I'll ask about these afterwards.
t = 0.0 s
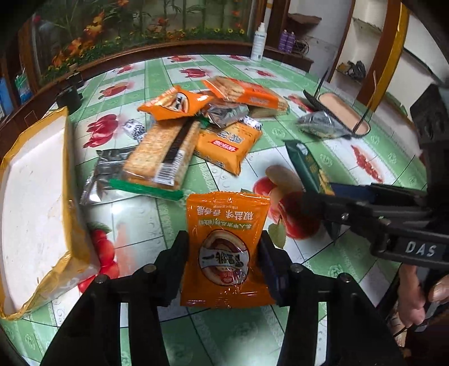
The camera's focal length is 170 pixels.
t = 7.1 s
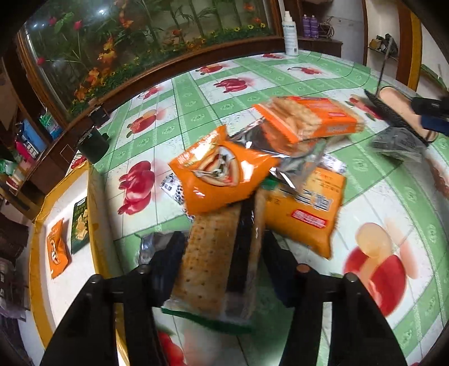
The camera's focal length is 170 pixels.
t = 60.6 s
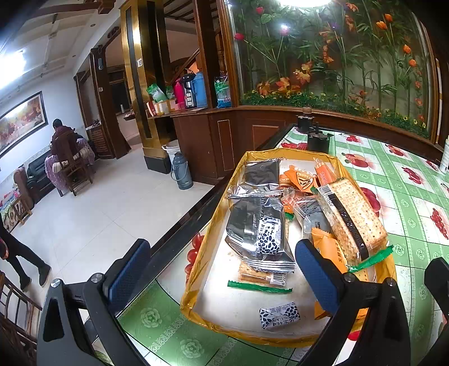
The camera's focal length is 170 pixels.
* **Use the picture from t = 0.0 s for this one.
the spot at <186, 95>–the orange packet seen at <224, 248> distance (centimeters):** 16
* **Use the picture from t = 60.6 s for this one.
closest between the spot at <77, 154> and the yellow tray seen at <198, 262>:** yellow tray seen at <198, 262>
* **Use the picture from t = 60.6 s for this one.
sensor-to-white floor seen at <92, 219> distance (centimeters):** 151
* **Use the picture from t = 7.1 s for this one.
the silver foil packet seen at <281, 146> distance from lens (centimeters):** 13
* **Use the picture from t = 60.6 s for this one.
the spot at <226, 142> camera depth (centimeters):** 151
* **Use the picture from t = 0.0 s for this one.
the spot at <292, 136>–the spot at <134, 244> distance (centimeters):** 25
